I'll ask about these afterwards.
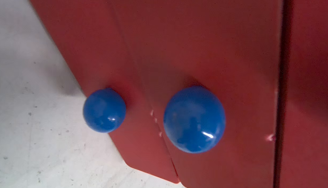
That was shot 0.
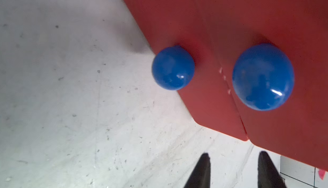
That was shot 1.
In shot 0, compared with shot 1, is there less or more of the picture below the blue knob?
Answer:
less
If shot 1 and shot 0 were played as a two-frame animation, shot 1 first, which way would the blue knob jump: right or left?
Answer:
left
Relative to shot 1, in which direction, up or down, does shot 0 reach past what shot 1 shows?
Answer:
up
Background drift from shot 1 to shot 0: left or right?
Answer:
left
